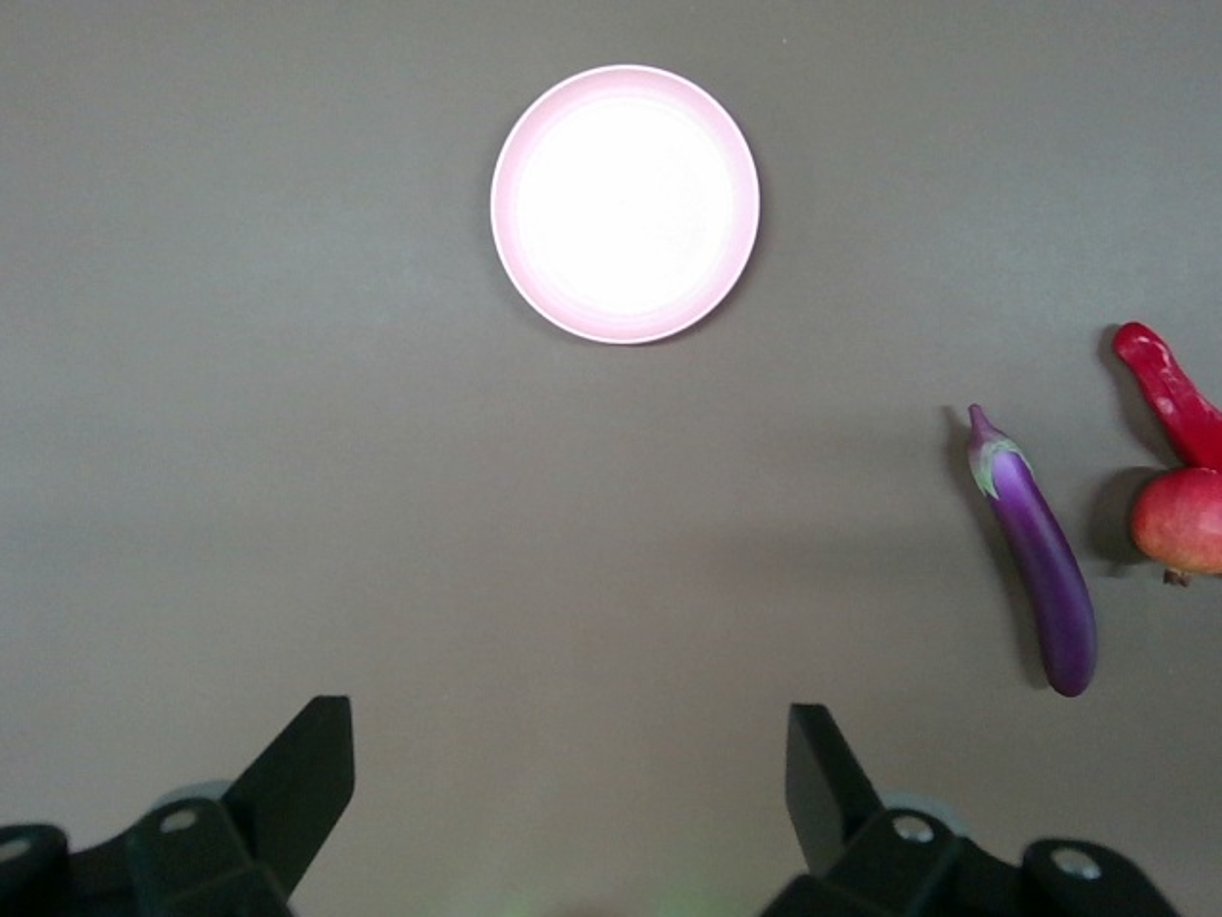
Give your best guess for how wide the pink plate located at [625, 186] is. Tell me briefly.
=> Best guess: 19.7 centimetres.
